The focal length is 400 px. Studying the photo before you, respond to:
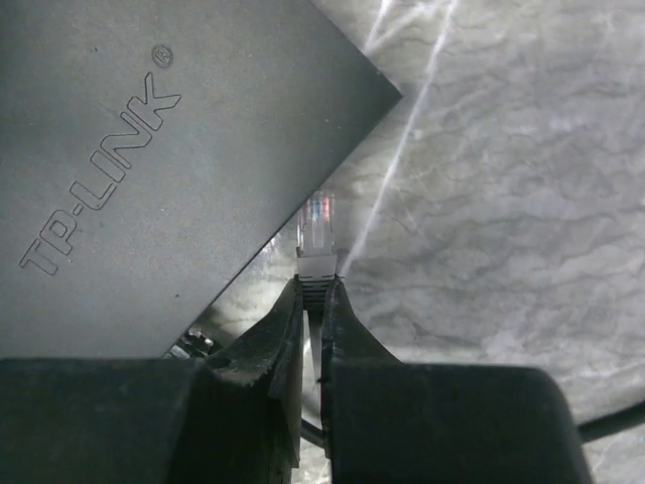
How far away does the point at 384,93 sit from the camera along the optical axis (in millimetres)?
104

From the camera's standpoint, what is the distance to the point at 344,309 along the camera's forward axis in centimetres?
11.1

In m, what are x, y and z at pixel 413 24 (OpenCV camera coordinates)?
(0.026, -0.066, 0.120)

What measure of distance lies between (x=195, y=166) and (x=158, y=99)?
20mm

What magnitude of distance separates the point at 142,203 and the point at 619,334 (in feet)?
0.588

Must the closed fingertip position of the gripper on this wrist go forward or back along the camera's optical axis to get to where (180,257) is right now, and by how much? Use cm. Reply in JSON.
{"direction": "back", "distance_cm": 2.5}

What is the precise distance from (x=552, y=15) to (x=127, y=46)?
0.123 m

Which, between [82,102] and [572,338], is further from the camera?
[572,338]

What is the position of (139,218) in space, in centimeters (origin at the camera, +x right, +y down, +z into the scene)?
(-5.8, -0.7, 12.0)

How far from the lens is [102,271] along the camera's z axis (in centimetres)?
12.7

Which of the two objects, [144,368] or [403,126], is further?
[403,126]

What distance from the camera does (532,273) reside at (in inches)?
5.76

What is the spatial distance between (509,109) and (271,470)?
122 millimetres

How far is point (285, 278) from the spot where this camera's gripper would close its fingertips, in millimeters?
12

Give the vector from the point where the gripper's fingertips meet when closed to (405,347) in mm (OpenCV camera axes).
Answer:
(36, 25, 10)

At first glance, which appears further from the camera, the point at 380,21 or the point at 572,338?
the point at 572,338

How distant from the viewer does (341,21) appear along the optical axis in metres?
0.121

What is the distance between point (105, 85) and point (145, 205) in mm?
34

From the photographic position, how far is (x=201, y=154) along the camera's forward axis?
11.2cm

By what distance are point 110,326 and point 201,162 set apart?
68 millimetres

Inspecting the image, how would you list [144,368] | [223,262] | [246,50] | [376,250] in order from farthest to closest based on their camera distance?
1. [376,250]
2. [223,262]
3. [246,50]
4. [144,368]

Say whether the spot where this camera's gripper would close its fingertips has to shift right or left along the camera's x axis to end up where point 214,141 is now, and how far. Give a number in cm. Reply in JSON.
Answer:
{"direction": "left", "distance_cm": 2.7}

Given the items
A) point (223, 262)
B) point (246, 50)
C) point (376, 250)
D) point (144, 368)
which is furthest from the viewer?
point (376, 250)

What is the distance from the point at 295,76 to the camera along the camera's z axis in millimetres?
103

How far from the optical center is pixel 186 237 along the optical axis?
121mm

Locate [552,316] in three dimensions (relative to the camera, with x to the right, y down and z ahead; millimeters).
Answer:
(86, 29, 152)

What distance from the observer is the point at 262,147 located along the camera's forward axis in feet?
0.360
